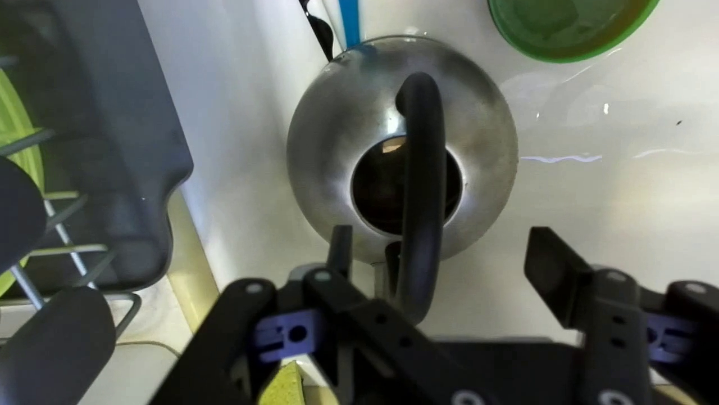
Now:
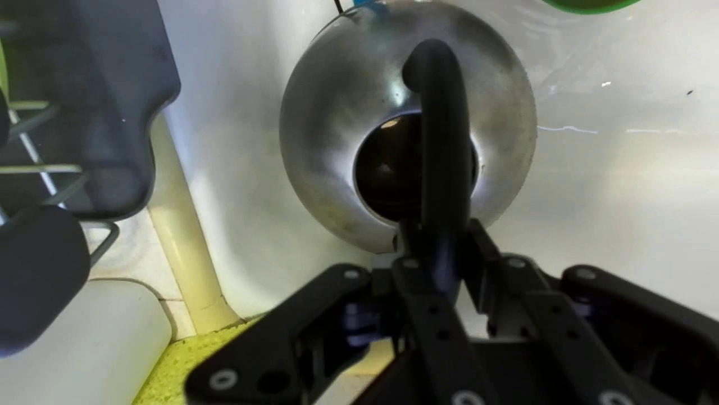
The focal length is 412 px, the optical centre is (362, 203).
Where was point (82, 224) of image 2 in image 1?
[107, 297]
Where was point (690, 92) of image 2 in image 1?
[679, 122]
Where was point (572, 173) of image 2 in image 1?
[575, 206]
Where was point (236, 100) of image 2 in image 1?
[246, 165]
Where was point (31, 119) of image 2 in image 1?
[65, 210]
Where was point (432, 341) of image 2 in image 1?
on the gripper
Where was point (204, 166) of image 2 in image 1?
[218, 229]
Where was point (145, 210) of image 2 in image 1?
[164, 277]
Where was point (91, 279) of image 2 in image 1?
[117, 346]
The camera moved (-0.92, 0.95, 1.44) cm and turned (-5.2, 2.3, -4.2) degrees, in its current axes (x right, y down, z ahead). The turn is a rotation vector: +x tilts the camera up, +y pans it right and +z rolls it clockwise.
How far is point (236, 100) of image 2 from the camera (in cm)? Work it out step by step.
In image 1: (246, 165)
Lens distortion: small
With the camera's turn undone = (246, 165) rotated by (5.2, -2.3, 4.2) degrees = (231, 117)
Disparity in y = 117 - 100 = 17 px
Pixels from centre = 117 - 203 = -86 px
Depth = (focal length * move down - pixels from centre * move ahead) / disparity = (412 * 0.95 - (-86) * 1.44) / 17 = (391.4 - (-123.84)) / 17 = 515.24 / 17 = 30.3 cm
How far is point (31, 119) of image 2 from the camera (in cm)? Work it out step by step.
In image 1: (65, 210)
Lens distortion: small
With the camera's turn undone = (65, 210) rotated by (5.2, -2.3, 4.2) degrees = (39, 149)
Disparity in y = 149 - 119 = 30 px
Pixels from centre = 149 - 203 = -54 px
Depth = (focal length * move down - pixels from centre * move ahead) / disparity = (412 * 0.95 - (-54) * 1.44) / 30 = (391.4 - (-77.76)) / 30 = 469.16 / 30 = 15.6 cm
